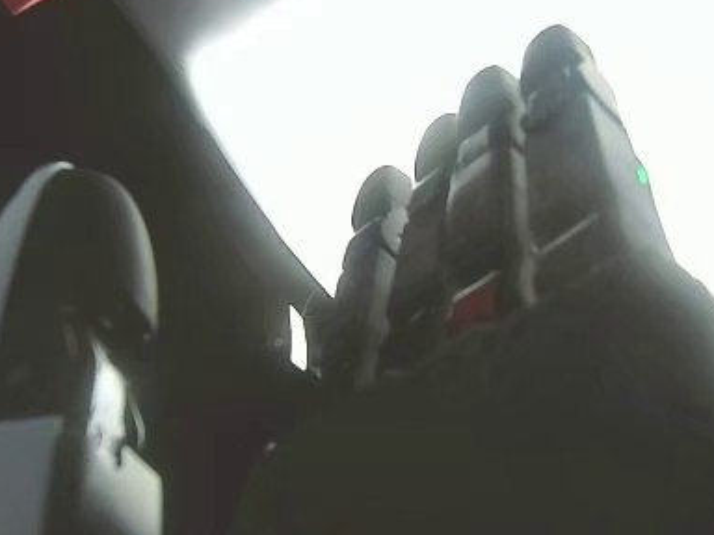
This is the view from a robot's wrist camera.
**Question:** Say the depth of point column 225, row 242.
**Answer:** Roughly 80.8 centimetres.

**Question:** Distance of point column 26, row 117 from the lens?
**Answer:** Roughly 76.1 centimetres.

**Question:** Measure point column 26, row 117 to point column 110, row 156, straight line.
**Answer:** Roughly 10.2 centimetres.

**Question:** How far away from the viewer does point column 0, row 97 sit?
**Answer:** Roughly 75.4 centimetres.

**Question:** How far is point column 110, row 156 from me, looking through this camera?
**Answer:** Roughly 78.0 centimetres.

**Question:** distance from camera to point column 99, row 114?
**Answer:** Roughly 77.2 centimetres.

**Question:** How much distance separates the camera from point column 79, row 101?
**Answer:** Roughly 76.7 centimetres.

